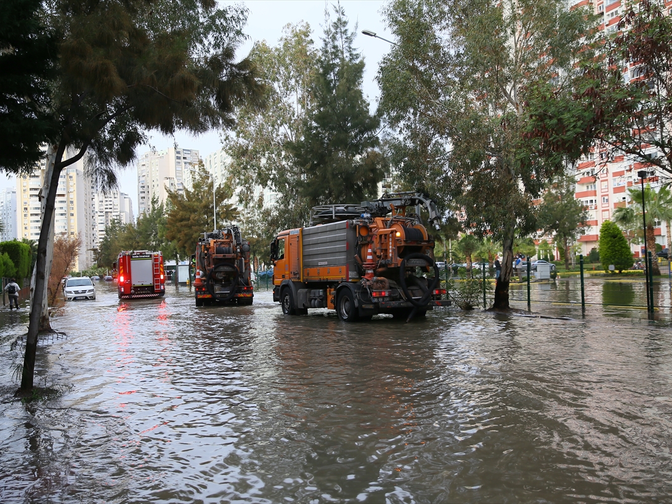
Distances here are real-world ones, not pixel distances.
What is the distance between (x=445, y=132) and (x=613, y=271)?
3037cm

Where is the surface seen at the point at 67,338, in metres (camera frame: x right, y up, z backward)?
(-6.94, -2.23, -16.13)

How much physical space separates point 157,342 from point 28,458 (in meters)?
9.19

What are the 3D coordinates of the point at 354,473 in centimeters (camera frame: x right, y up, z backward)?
(15, -181, -506)

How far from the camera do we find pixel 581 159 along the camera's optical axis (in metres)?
14.9

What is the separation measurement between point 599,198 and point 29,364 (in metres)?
77.0

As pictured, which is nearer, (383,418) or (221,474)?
(221,474)

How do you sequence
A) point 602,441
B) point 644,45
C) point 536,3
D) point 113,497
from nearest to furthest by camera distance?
point 113,497
point 602,441
point 644,45
point 536,3

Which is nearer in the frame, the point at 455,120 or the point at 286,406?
the point at 286,406

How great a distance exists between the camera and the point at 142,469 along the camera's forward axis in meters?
5.33

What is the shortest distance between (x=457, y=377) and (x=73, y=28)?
7.49 metres

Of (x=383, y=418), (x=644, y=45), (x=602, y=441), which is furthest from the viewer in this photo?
(x=644, y=45)

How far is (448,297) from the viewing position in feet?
75.3

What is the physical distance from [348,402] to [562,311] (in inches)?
555

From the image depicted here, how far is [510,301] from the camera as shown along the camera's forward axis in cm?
2518

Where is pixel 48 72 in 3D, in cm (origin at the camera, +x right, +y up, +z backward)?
(-336, 210, -732)

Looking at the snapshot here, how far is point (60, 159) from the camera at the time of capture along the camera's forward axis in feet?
29.8

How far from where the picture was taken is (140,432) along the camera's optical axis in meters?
6.53

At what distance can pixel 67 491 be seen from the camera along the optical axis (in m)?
4.82

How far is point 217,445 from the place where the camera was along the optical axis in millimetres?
5965

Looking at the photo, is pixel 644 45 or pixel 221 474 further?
pixel 644 45

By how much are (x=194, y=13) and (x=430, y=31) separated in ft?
29.1

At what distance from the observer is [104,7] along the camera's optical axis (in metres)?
9.44
